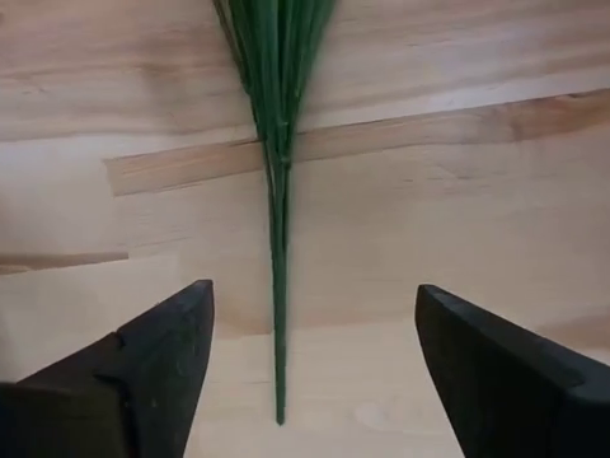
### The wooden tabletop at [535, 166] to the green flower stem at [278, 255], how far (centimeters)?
I'd say 11.2 centimeters.

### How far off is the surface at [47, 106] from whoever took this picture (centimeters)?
Its depth is about 15.9 centimeters.

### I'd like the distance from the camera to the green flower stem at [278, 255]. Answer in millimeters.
I'd say 178 millimeters.

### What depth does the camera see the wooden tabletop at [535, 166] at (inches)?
Roughly 6.8 inches.

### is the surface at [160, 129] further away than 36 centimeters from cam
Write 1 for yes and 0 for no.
0

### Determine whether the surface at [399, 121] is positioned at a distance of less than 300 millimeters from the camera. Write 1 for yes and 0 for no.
1

